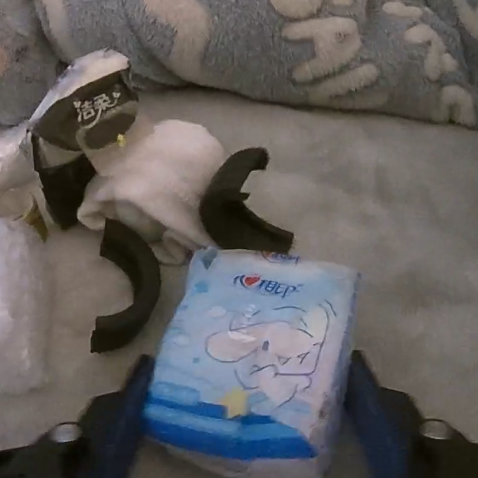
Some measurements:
What's the camera's distance to the blue tissue pack at 245,396?
93 millimetres, roughly.
Ignore everything else; how wide is the blue tissue pack at 245,396?
Around 54 millimetres across.
how far is the blue tissue pack at 245,396 from the white cloth at 152,187 in real life
Best guess: 80 millimetres.
Estimate the camera's range to the white cloth at 152,187.
It's roughly 130 millimetres from the lens.
